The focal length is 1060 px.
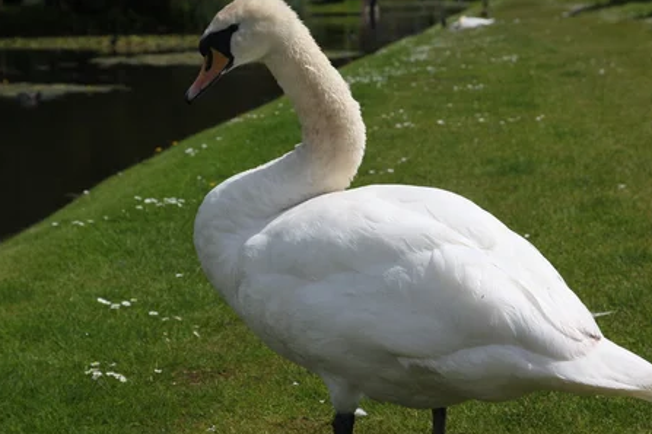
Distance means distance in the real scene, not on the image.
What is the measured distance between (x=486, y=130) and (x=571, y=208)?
16.0 feet

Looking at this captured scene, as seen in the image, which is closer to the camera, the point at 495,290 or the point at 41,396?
the point at 495,290

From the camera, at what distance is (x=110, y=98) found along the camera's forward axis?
81.9 ft

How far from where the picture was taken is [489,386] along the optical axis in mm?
4209

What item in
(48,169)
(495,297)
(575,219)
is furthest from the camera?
(48,169)

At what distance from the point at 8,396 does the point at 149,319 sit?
142 centimetres

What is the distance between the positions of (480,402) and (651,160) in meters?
6.46

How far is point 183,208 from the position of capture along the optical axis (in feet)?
35.4

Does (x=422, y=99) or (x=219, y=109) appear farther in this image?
(x=219, y=109)

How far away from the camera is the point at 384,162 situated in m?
12.3

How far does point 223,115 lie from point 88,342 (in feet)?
52.3

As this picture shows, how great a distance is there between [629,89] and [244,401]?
1324 centimetres

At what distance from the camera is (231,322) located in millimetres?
7337

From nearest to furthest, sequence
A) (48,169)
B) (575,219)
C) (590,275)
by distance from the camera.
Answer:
(590,275), (575,219), (48,169)

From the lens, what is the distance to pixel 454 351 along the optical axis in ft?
13.8

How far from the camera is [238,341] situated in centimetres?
695

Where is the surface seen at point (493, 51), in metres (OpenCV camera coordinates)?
(4.36, -4.31, 27.59)

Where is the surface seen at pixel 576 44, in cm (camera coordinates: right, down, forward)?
(683, -471, 2883)

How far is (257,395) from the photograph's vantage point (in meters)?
6.03

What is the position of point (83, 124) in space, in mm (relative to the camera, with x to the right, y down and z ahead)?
(-4753, -1818, 21017)

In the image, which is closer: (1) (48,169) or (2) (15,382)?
(2) (15,382)

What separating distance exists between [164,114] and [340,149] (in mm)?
17906

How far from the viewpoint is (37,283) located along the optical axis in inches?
338
